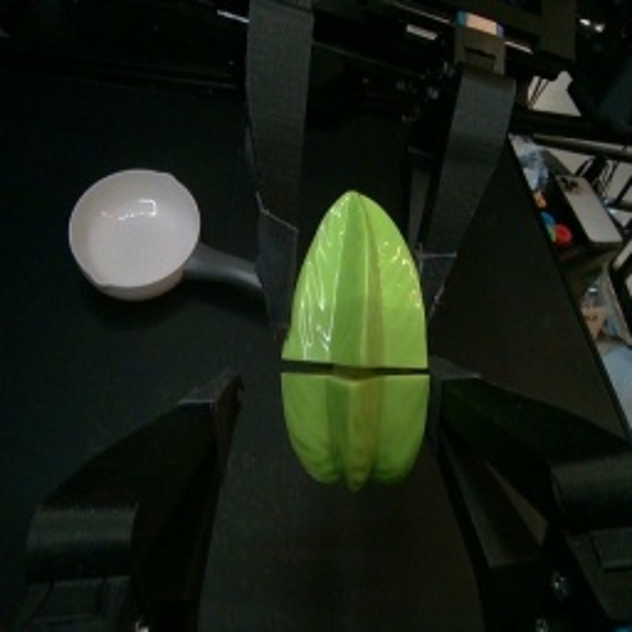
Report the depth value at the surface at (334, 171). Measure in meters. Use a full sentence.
The camera is separated from the surface at (334, 171) by 0.508 m.
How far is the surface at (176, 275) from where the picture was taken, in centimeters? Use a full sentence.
The estimated depth of the surface at (176, 275) from the camera is 37.6 cm.
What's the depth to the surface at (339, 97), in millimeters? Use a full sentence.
From where the picture was taken, the surface at (339, 97) is about 561 mm away.
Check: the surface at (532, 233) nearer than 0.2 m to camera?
nope
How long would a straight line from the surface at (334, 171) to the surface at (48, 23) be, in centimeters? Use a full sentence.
Measured in 3D, the distance from the surface at (334, 171) to the surface at (48, 23) is 48.5 cm.
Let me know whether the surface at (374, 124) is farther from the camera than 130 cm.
nope
